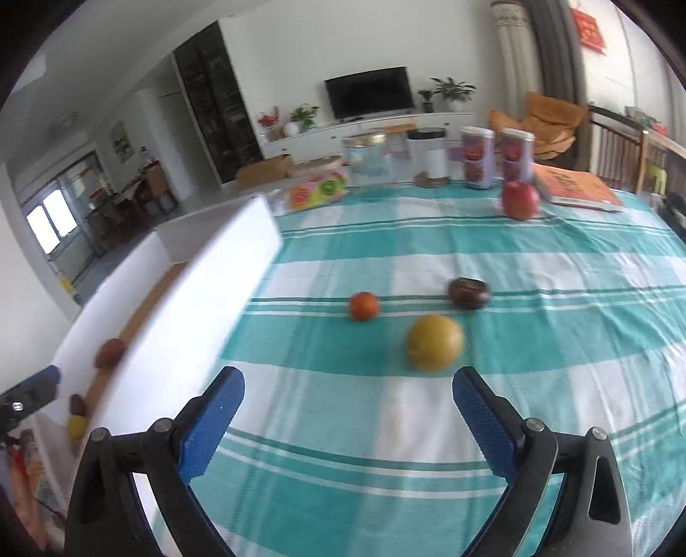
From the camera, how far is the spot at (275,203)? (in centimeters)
Approx. 51.5 cm.
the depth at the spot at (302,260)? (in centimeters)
Approx. 37.1 cm.
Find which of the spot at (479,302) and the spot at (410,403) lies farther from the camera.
The spot at (479,302).
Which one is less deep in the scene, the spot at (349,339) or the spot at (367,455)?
The spot at (367,455).
